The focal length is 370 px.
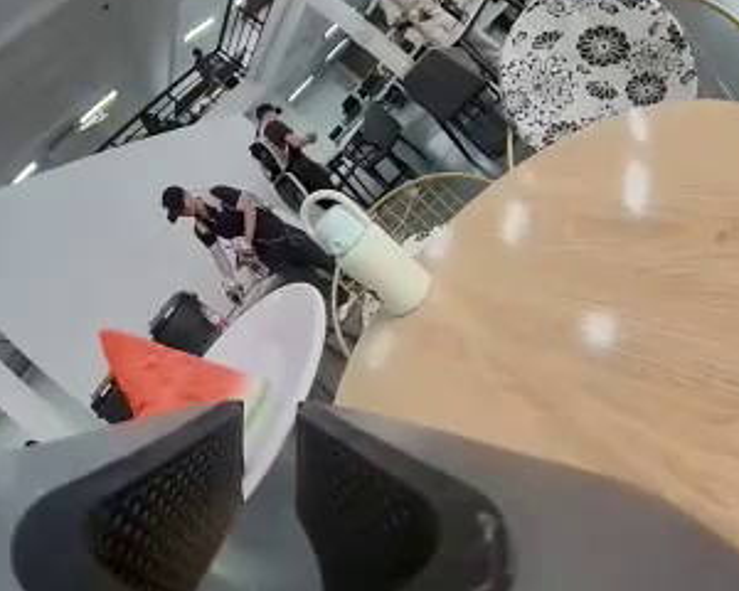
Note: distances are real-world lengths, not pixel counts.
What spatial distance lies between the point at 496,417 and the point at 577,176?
1.009 feet

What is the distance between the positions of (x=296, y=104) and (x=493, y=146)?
3980 mm

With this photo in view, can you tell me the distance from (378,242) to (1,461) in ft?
1.60

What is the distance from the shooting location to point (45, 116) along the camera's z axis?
3674 mm

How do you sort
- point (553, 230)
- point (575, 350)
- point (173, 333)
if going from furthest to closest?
point (173, 333) > point (553, 230) > point (575, 350)

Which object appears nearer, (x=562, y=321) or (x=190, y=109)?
(x=562, y=321)

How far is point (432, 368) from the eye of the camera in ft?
1.46

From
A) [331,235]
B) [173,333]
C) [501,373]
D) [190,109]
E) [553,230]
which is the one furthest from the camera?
[190,109]

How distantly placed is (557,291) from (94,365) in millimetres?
3958

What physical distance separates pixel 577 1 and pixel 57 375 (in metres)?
4.38

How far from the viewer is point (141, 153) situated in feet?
11.79

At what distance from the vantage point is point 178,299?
311.3 cm

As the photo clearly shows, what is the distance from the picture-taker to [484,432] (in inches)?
13.23

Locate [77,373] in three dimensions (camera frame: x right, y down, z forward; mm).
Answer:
(-2779, 893, 2966)

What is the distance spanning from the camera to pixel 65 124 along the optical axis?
4.00 metres

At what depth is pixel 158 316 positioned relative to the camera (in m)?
3.04

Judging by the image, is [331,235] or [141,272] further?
[141,272]

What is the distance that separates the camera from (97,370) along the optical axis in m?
3.05

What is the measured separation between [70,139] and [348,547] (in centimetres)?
637.6

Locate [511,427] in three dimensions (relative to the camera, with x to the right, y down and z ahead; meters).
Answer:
(0.120, 0.110, 0.319)

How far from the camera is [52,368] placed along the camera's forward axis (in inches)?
112.82

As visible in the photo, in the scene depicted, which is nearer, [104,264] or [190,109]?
[104,264]

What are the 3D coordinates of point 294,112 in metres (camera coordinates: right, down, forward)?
(-1.086, -2.871, 5.312)
